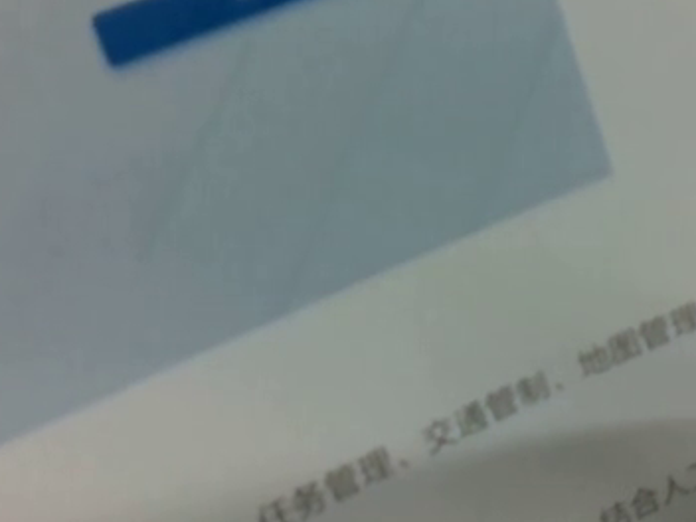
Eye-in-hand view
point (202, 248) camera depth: 10 centimeters
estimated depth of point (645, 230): 11 centimeters
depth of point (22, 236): 10 centimeters
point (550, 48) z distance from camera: 11 centimeters
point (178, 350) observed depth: 10 centimeters
